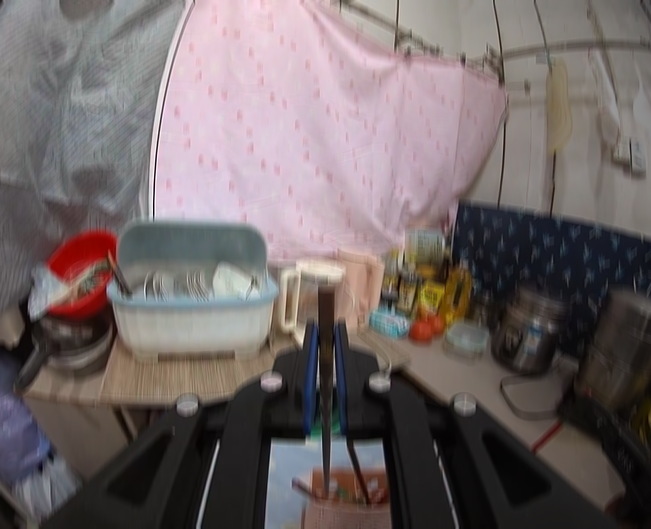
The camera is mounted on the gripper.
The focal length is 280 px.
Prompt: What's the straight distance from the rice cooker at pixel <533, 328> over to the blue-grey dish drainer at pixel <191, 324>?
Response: About 92.5cm.

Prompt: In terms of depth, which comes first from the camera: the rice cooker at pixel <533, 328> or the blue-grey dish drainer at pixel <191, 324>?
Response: The blue-grey dish drainer.

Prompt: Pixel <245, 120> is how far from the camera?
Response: About 69.6cm.

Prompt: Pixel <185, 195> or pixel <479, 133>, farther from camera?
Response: Pixel <479, 133>.

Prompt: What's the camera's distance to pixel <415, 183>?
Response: About 108.6cm.

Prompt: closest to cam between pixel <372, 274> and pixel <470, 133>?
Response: Pixel <372, 274>.

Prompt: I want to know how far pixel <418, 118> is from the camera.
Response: About 98.8cm.

